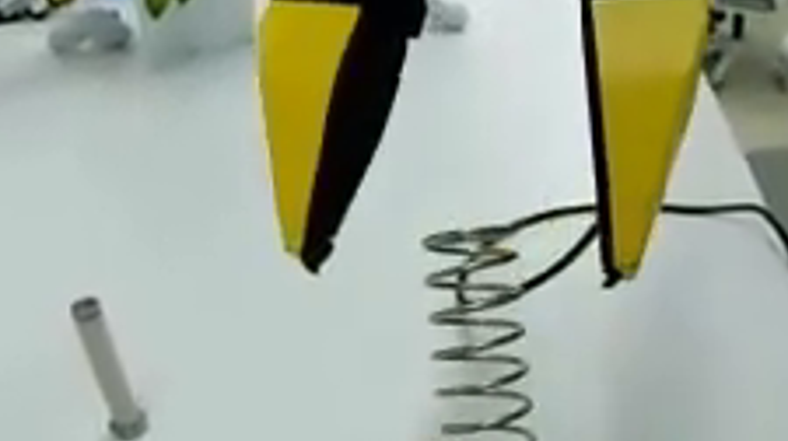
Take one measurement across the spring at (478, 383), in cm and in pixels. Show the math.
True size ≈ 3.4 cm
Endpoints: (434, 388), (521, 380)
Apparent size = √((521 - 434)² + (388 - 380)²) = 87 px
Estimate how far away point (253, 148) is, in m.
0.50
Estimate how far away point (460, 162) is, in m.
0.47
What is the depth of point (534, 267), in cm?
35.3
